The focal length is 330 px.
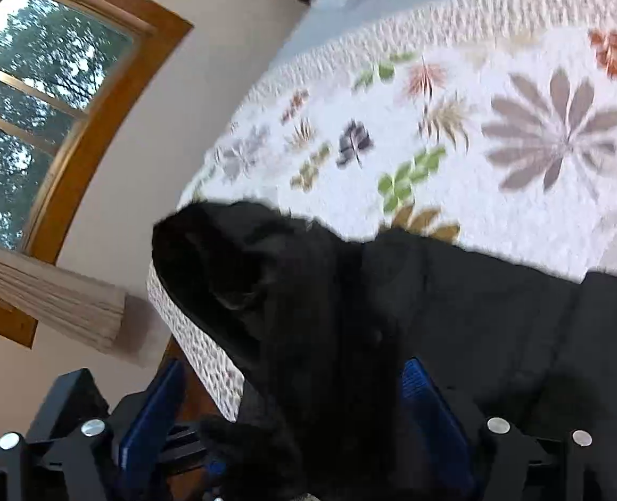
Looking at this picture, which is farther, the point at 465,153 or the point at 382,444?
the point at 465,153

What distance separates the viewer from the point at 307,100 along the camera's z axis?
61.8 centimetres

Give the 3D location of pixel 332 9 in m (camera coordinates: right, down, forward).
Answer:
(0.079, -0.714, 0.772)

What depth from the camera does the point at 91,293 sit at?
1.063 meters

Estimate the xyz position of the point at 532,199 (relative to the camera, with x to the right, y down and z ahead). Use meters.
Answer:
(0.189, -0.046, 0.228)

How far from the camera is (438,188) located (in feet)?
0.999

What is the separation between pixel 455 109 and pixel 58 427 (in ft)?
1.498

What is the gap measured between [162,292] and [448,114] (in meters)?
0.693

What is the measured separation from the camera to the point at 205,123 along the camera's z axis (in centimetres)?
139.9

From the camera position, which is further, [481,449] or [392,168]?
[392,168]

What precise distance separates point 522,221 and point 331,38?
71.0 centimetres

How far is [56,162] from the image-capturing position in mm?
1067

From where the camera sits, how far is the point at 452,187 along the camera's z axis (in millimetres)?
293

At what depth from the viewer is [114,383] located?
1268mm

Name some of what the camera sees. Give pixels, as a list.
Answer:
- window (11, 111)
- pants (507, 308)

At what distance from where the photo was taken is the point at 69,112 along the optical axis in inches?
42.11

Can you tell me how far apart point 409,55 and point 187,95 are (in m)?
1.206

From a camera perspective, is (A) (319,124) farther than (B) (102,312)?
No
